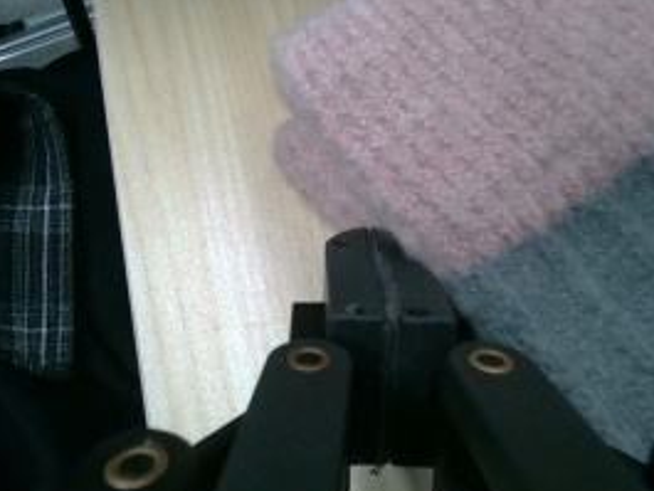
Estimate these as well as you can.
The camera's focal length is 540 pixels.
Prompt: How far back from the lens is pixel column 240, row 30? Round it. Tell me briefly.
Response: The distance between the lens and pixel column 240, row 30 is 15 centimeters.

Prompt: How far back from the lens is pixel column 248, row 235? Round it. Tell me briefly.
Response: The distance between the lens and pixel column 248, row 235 is 13 centimeters.

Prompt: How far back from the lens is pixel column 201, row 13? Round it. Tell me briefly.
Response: The distance between the lens and pixel column 201, row 13 is 16 centimeters.

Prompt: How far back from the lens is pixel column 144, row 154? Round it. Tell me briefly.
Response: The distance between the lens and pixel column 144, row 154 is 14 centimeters.

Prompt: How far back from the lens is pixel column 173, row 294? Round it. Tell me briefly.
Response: The distance between the lens and pixel column 173, row 294 is 12 centimeters.

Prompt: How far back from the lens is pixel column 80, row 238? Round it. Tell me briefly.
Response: The distance between the lens and pixel column 80, row 238 is 21 centimeters.

